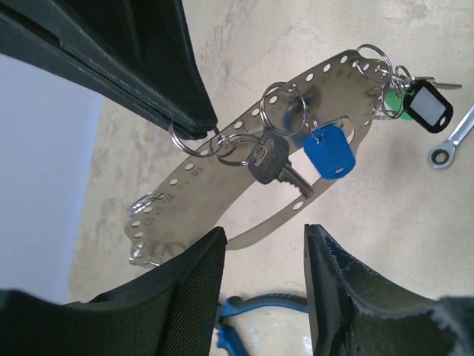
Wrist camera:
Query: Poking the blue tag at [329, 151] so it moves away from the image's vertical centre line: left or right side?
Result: left
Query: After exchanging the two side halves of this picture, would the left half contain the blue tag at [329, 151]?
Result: yes
